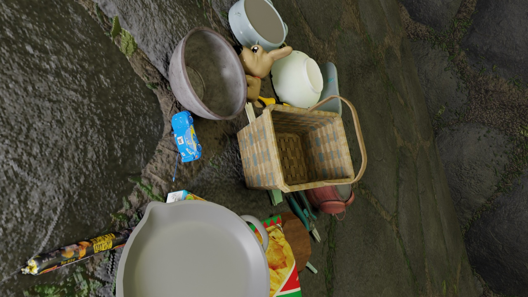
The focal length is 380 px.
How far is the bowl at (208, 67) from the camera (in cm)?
59.0
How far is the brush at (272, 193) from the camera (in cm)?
73.8
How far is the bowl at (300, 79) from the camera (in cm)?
87.6
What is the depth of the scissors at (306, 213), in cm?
81.1
